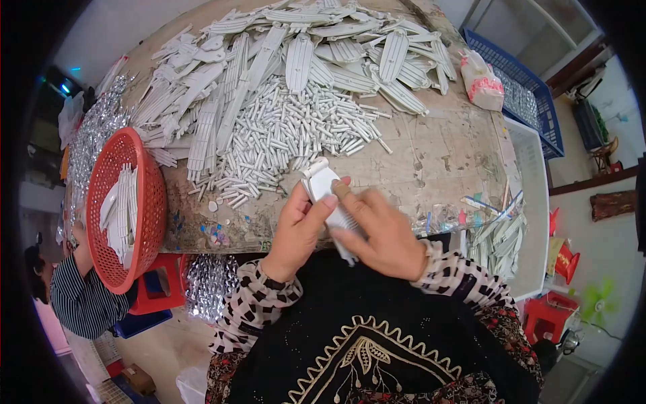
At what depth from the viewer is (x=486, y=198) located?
377 mm

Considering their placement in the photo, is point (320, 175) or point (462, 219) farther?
point (462, 219)

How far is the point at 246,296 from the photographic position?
0.238m

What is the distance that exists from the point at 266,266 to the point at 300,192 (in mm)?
107

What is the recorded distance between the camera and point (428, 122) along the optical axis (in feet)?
1.296

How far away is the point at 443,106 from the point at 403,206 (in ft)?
0.880

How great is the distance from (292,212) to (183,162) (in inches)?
15.09

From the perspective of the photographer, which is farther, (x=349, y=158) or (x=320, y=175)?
(x=349, y=158)

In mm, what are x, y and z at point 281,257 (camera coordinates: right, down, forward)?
(-68, 65, 241)

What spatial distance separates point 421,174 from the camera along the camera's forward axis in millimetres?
380

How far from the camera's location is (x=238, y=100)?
1.126ft

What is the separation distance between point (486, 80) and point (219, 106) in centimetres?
61.4

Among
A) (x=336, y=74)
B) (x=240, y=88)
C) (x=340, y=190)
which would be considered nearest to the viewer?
(x=340, y=190)

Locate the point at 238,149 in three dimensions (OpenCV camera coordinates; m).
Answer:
(-0.197, -0.107, 0.369)

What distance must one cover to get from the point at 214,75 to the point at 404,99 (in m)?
0.393

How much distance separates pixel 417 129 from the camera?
393 mm

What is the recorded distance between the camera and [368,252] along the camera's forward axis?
0.241 metres

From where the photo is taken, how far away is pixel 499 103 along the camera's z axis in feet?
1.171

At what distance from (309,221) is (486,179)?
40.8cm

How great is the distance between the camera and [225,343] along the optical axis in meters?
0.223

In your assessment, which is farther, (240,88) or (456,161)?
(456,161)

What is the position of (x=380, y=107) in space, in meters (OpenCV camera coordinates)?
(0.091, -0.204, 0.399)

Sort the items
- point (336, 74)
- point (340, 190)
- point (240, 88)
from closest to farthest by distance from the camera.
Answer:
1. point (340, 190)
2. point (240, 88)
3. point (336, 74)
